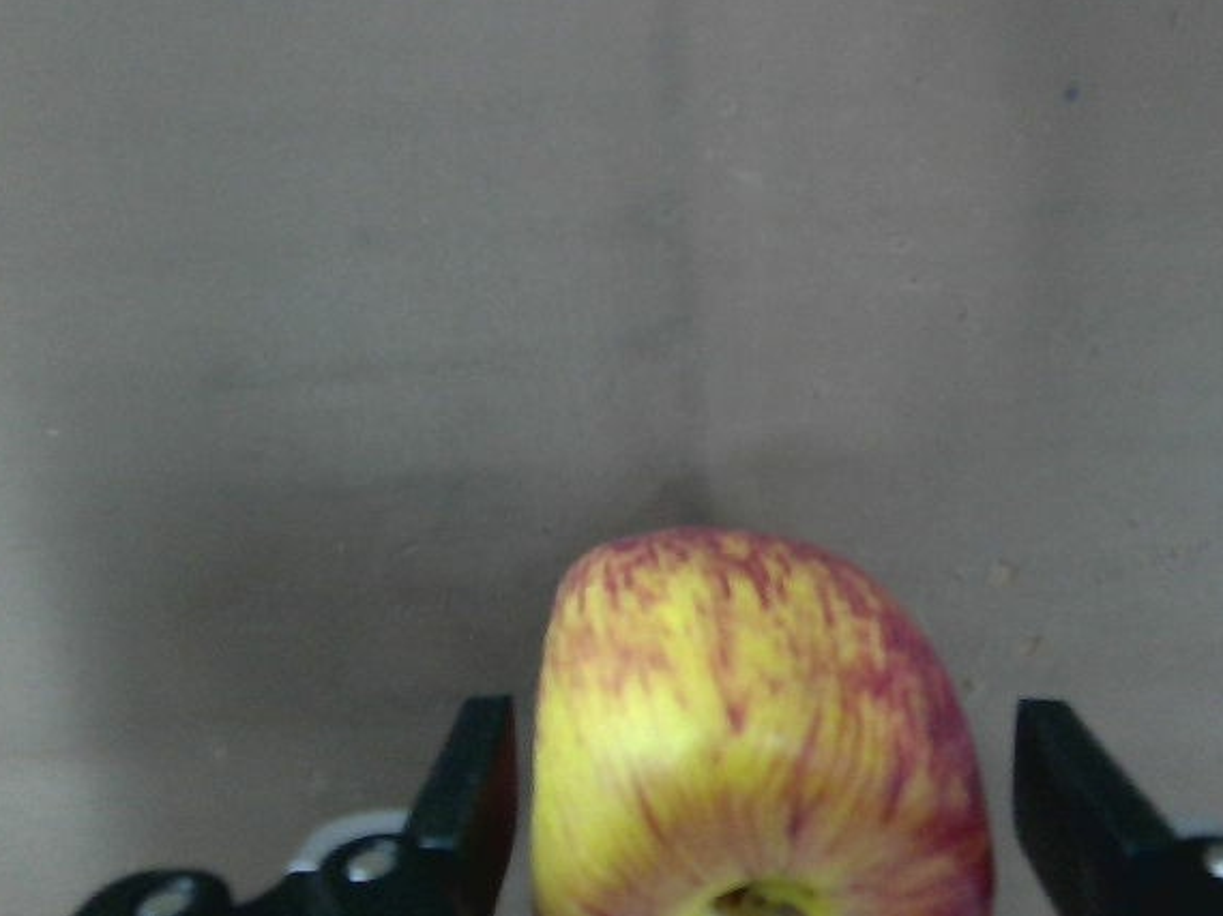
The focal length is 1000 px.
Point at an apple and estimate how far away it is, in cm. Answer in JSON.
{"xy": [756, 760], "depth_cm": 10.6}
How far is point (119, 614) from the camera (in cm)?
16.2
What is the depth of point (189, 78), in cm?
14.5
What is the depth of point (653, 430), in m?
0.156
